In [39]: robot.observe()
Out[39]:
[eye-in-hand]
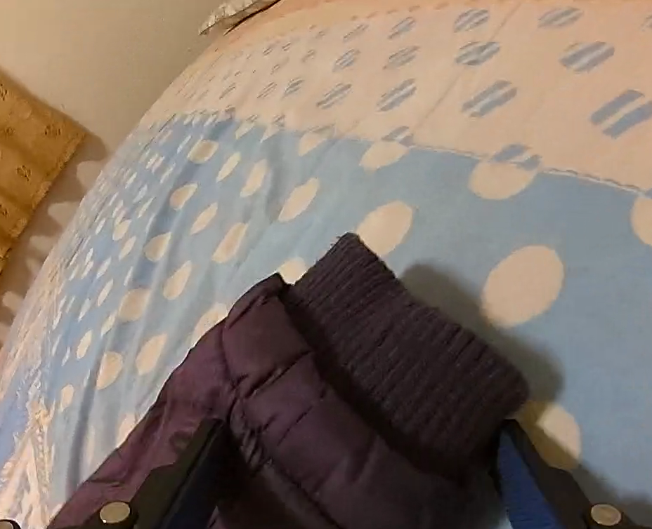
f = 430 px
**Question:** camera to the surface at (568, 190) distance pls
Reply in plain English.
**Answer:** The estimated depth of the surface at (568, 190) from the camera is 15.3 centimetres.

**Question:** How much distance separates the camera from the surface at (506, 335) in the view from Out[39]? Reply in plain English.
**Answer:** Measured from the camera, the surface at (506, 335) in the view from Out[39] is 13.7 centimetres away.

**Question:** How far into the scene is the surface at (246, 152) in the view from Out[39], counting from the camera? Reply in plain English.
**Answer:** The camera is separated from the surface at (246, 152) in the view from Out[39] by 38.2 centimetres.

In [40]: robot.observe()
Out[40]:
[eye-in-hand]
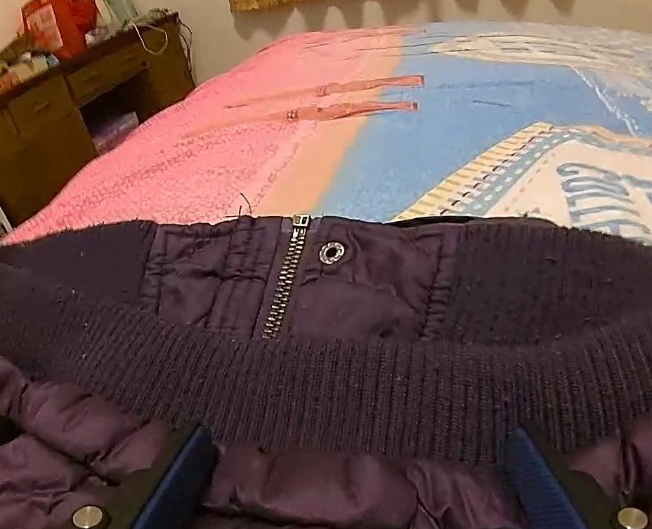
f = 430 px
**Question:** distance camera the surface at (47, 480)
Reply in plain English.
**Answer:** The camera sees the surface at (47, 480) at a depth of 10.8 centimetres.

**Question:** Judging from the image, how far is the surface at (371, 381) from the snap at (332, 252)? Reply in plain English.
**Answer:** The surface at (371, 381) and the snap at (332, 252) are 5.9 centimetres apart.

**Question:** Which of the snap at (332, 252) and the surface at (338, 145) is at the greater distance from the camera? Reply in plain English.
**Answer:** Of the pair the snap at (332, 252) and the surface at (338, 145), the one farther out is the surface at (338, 145).

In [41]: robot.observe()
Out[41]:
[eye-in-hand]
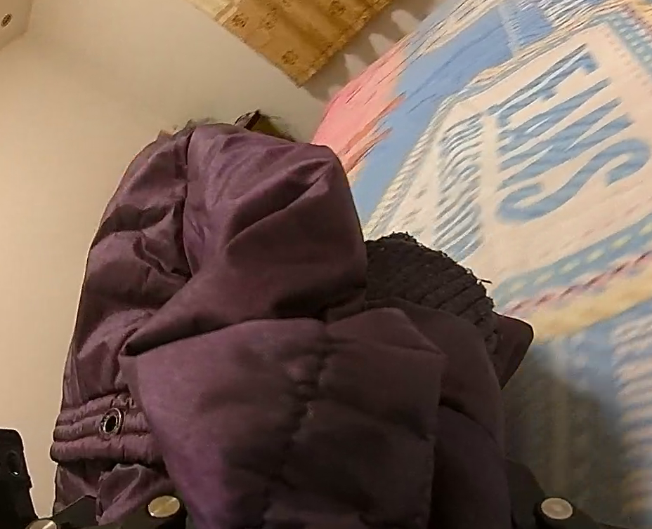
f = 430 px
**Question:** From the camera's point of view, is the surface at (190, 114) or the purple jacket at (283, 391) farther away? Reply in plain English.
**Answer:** In this photo, of the purple jacket at (283, 391) and the surface at (190, 114), the more distant one is the surface at (190, 114).

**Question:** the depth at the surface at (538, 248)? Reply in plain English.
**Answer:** The surface at (538, 248) appears at a camera distance of 20.0 centimetres.

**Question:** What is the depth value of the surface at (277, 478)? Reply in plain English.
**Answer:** From the lens, the surface at (277, 478) is about 6.5 centimetres away.

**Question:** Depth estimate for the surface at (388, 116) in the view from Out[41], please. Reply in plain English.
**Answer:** The distance from the camera to the surface at (388, 116) in the view from Out[41] is 62.9 centimetres.

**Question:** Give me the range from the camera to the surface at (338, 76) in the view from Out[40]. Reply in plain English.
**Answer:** The range from the camera to the surface at (338, 76) in the view from Out[40] is 58.1 centimetres.

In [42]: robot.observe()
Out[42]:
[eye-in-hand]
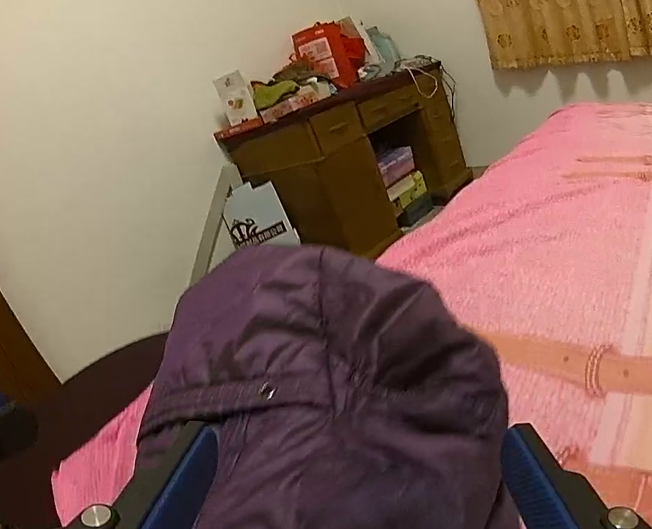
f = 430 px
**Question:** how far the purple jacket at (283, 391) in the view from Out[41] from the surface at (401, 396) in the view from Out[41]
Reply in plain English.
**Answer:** From the purple jacket at (283, 391) in the view from Out[41] to the surface at (401, 396) in the view from Out[41] it is 2.1 centimetres.

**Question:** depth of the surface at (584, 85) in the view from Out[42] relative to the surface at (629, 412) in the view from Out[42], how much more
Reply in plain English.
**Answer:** The distance from the camera to the surface at (584, 85) in the view from Out[42] exceeds that to the surface at (629, 412) in the view from Out[42] by 141.8 centimetres.

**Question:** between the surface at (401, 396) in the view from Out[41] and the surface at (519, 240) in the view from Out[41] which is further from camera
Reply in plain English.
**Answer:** Between the surface at (401, 396) in the view from Out[41] and the surface at (519, 240) in the view from Out[41], the one lying at greater depth is the surface at (519, 240) in the view from Out[41].

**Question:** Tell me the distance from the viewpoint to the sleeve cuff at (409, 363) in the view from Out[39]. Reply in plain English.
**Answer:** In camera coordinates, the sleeve cuff at (409, 363) in the view from Out[39] has a depth of 10.9 centimetres.

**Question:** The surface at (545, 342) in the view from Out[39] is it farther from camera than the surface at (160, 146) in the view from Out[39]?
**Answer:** No.

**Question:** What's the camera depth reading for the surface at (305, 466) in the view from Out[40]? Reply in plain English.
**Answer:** Seen from the camera, the surface at (305, 466) in the view from Out[40] lies at a depth of 10.0 centimetres.

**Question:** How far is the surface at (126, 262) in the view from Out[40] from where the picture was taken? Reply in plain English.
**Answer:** The surface at (126, 262) in the view from Out[40] sits 17.8 centimetres from the camera.

